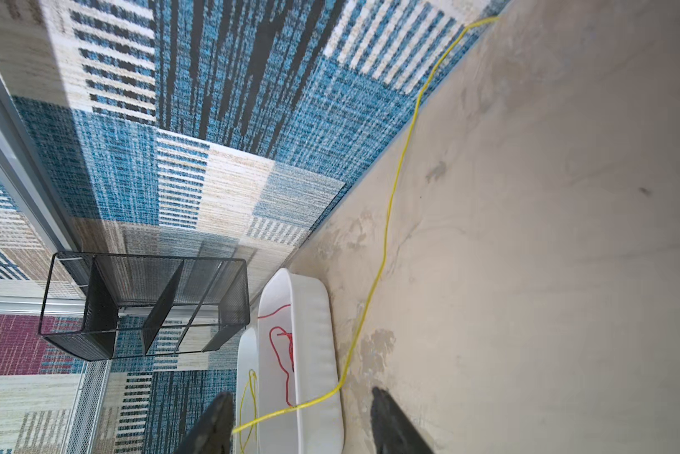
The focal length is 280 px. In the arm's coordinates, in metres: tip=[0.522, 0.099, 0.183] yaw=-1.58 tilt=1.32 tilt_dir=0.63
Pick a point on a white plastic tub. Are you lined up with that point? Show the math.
White plastic tub: pixel (302, 438)
Where the gripper would land if lowered straight down: (572, 397)
Error right in the picture ≈ -0.221 m
Error up in the picture ≈ -0.041 m
Picture right, in the arm's axes = (cos(yaw), sin(yaw)) = (cos(-1.58), sin(-1.58)) = (-0.009, -1.000)
Picture up, in the arm's axes = (-sin(yaw), cos(yaw)) = (1.000, -0.009)
Move = error right × picture right + error up × picture up = -0.221 × (-0.009, -1.000) + (-0.041) × (1.000, -0.009) = (-0.039, 0.221) m
Target = tip + move = (0.522, 0.099) + (-0.039, 0.221) = (0.483, 0.320) m
Length of the move = √((-0.039)² + 0.221²) = 0.224 m
Lined up (within 0.02 m)? 0.224 ≥ 0.02, so no
